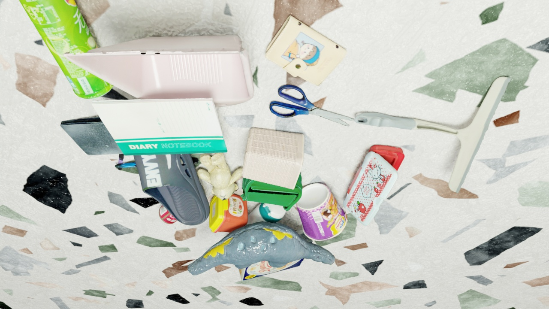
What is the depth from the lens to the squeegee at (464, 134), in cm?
75.9
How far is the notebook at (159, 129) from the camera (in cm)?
71.6
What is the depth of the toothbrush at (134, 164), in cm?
87.2
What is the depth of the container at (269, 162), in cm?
79.7
